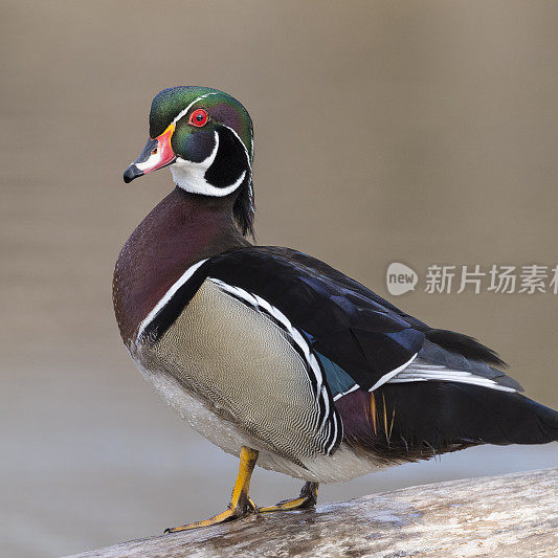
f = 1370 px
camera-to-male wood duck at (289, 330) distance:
103.4 centimetres.
